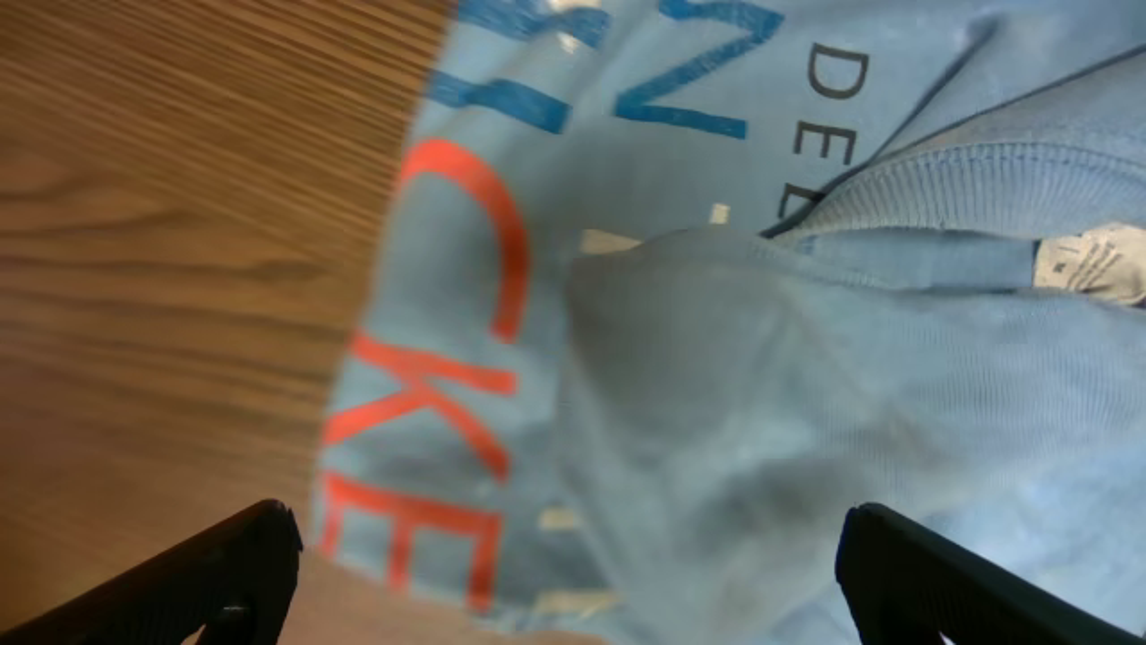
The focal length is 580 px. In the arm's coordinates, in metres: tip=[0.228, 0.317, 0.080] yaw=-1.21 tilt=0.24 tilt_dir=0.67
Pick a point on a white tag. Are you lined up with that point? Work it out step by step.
White tag: pixel (1093, 262)
Going straight down, the gripper lands at: (584, 409)
Offset right in the picture ≈ 0.117 m
Offset up in the picture ≈ 0.040 m
Picture right, in the arm's axes = (cos(yaw), sin(yaw)) = (cos(-1.21), sin(-1.21)) = (0.353, -0.936)
Picture up, in the arm's axes = (-sin(yaw), cos(yaw)) = (0.936, 0.353)
Move = offset right × picture right + offset up × picture up = 0.117 × (0.353, -0.936) + 0.040 × (0.936, 0.353) = (0.079, -0.095) m
Goal = tip + move = (0.228, 0.317) + (0.079, -0.095) = (0.307, 0.222) m
Distance to move = √(0.079² + (-0.095)²) = 0.124 m
Lined up (within 0.02 m)? 0.124 ≥ 0.02, so no
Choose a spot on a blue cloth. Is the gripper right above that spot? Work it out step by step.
Blue cloth: pixel (722, 382)
Going straight down, the gripper lands at: (584, 409)
Offset right in the picture ≈ 0.035 m
Offset up in the picture ≈ 0.009 m
Picture right, in the arm's axes = (cos(yaw), sin(yaw)) = (cos(-1.21), sin(-1.21)) = (0.353, -0.936)
Picture up, in the arm's axes = (-sin(yaw), cos(yaw)) = (0.936, 0.353)
Move = offset right × picture right + offset up × picture up = 0.035 × (0.353, -0.936) + 0.009 × (0.936, 0.353) = (0.021, -0.030) m
Goal = tip + move = (0.228, 0.317) + (0.021, -0.030) = (0.249, 0.287) m
Distance to move = √(0.021² + (-0.030)²) = 0.037 m
Lined up (within 0.02 m)? 0.037 ≥ 0.02, so no
